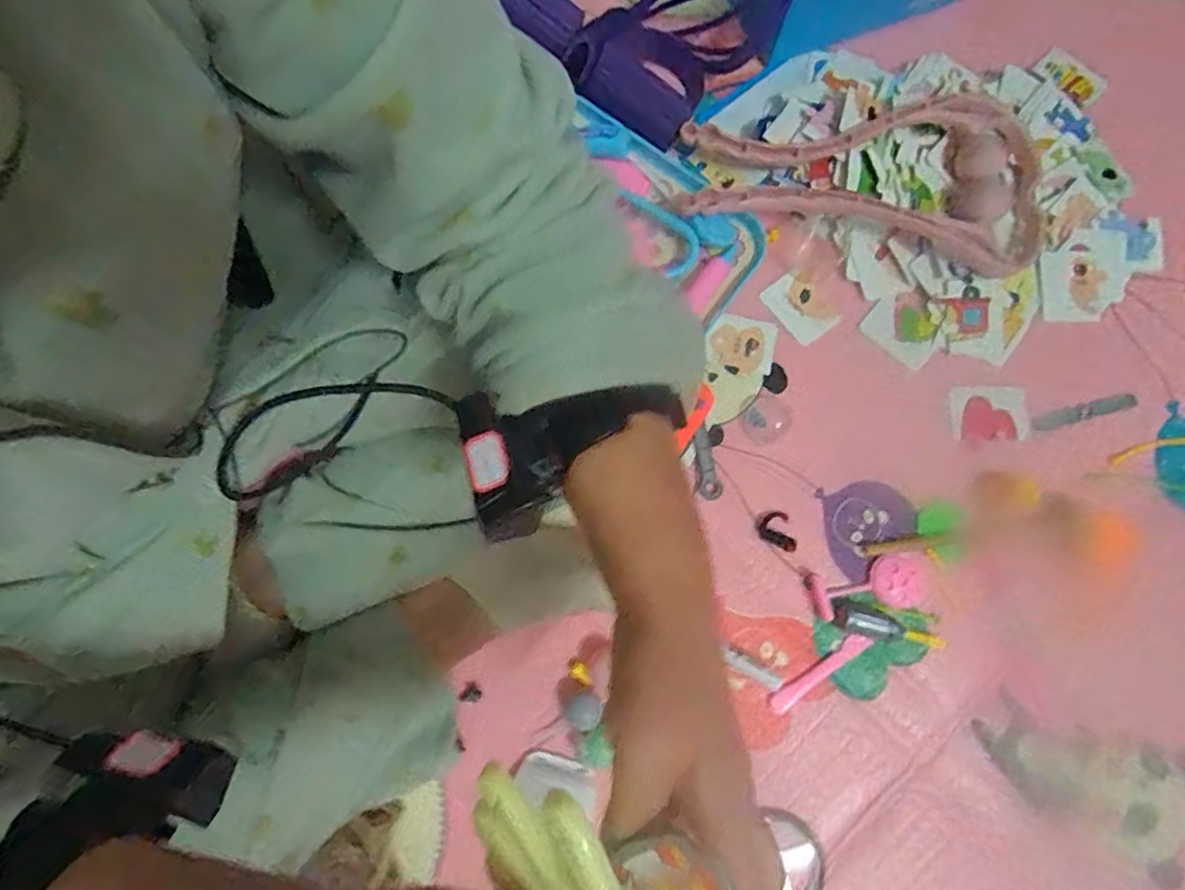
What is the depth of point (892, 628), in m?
0.490
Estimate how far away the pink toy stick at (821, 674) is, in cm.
50.6
